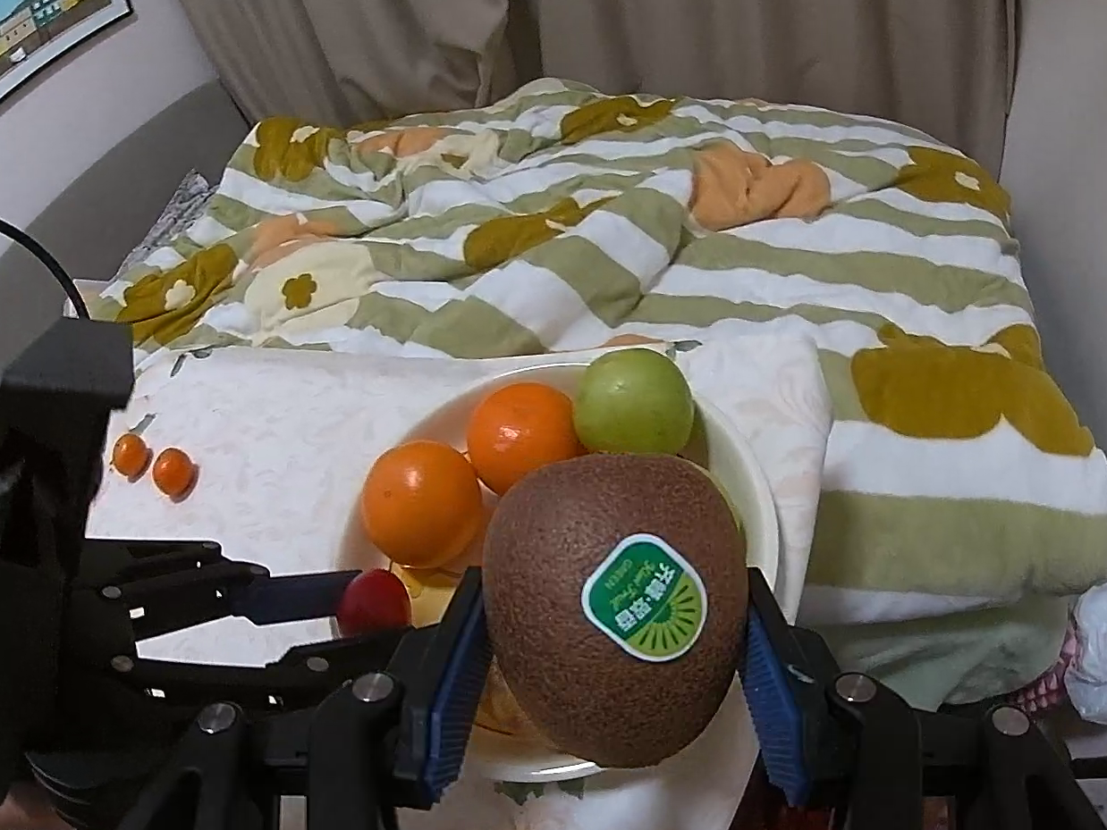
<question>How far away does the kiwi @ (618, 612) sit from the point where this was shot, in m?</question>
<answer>It's roughly 0.086 meters from the lens.</answer>
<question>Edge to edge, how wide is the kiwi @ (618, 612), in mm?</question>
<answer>Maybe 48 millimeters.</answer>
